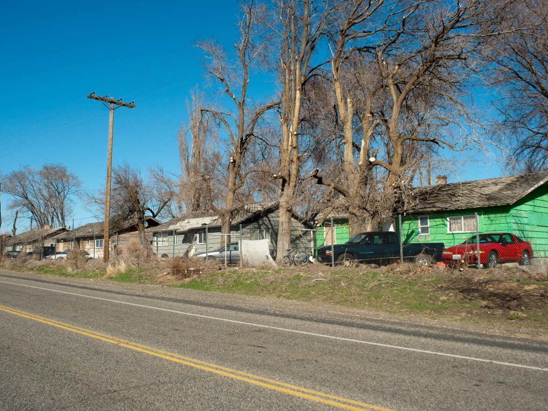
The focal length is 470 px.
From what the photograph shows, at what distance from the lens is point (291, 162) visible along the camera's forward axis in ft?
79.4

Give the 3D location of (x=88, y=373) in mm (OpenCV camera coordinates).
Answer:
(-2287, 2069, 5636)

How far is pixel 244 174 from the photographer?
32.9 meters

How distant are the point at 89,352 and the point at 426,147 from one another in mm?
25501

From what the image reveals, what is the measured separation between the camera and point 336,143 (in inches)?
1192

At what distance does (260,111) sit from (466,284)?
20.1 m

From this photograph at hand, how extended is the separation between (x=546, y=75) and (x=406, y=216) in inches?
404

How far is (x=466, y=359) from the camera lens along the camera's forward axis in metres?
6.69

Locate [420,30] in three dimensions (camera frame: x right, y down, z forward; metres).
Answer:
(7.19, -8.60, 23.24)

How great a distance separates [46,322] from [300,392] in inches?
249

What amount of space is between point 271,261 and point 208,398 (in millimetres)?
15485

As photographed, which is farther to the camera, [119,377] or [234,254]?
[234,254]

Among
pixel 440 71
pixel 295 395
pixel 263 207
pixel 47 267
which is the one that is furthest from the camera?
pixel 263 207

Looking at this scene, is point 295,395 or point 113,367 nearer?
point 295,395

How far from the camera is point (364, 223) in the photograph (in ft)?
77.8

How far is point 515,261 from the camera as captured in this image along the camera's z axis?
2008 cm

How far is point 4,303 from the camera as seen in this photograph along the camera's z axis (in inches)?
472

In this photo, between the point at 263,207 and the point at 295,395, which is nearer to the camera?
the point at 295,395

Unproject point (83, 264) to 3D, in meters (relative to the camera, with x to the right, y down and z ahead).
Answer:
(-11.27, 3.47, 27.15)

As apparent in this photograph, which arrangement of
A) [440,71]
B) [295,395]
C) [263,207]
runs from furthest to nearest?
[263,207] → [440,71] → [295,395]

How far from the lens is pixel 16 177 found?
237 ft

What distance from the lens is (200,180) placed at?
3005 cm

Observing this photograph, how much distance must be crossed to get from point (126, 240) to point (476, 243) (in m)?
34.0
